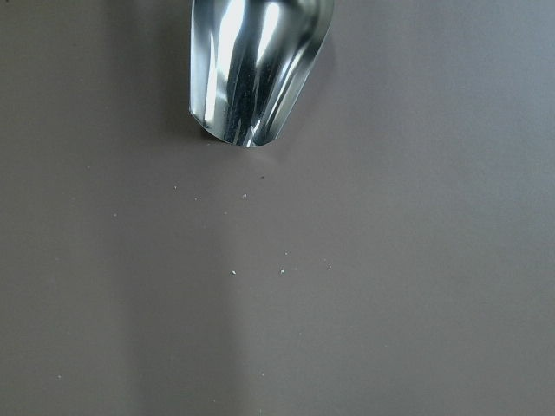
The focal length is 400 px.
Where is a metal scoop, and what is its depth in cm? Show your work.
Position in the image: (255, 48)
Endpoints: (191, 72), (308, 73)
Span in the image = sqrt((308 - 191)**2 + (73 - 72)**2) = 117 px
Real span ~ 8.5 cm
Depth = focal length * real span / span in the image = 400 * 8.5 / 117 = 29.1 cm
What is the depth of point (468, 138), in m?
0.32
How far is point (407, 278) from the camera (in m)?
0.33
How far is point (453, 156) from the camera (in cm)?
31.9
